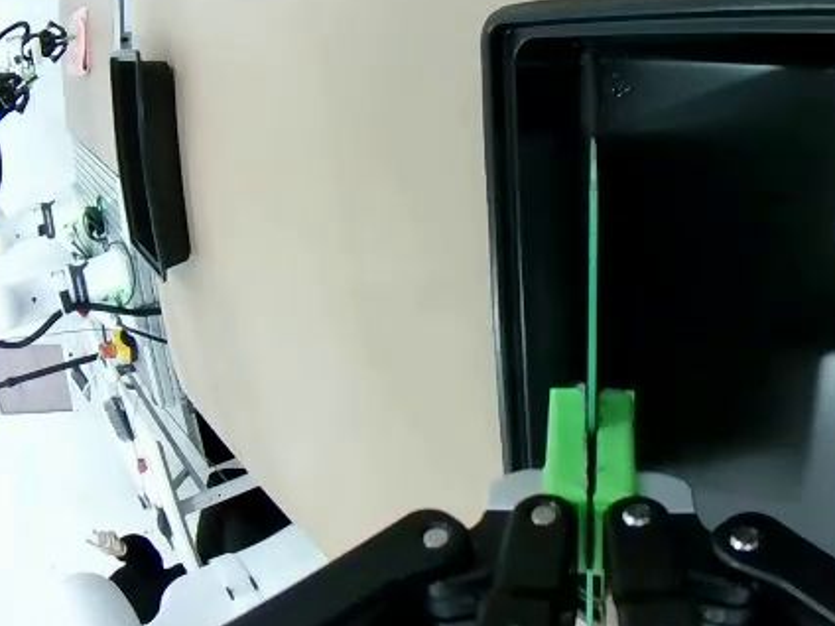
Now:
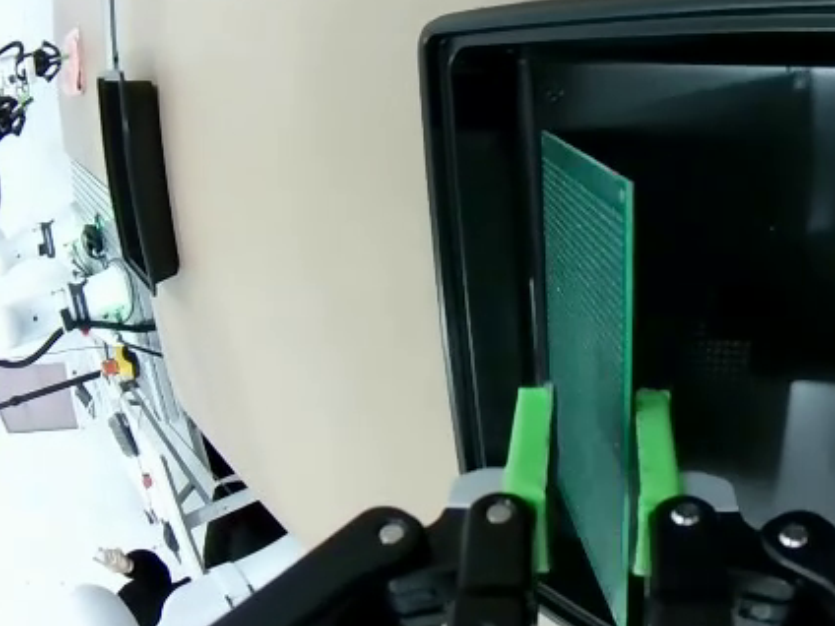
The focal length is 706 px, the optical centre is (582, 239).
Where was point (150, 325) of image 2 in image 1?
[152, 310]
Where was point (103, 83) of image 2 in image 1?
[116, 63]
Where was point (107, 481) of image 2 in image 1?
[99, 464]
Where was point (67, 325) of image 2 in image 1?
[66, 307]
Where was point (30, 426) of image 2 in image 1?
[24, 407]
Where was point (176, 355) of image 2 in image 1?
[183, 341]
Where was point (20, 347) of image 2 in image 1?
[18, 328]
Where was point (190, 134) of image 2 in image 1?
[207, 117]
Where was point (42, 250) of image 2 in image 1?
[41, 231]
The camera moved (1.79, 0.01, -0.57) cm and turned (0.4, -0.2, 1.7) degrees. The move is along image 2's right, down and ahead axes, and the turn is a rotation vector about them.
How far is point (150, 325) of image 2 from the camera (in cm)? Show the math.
Same point in image 1: (152, 310)
Lens distortion: too large to triangulate
Depth by eye ≈ 145.6 cm
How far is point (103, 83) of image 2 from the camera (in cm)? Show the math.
Same point in image 1: (116, 63)
Lens distortion: too large to triangulate
Depth by eye ≈ 53.8 cm
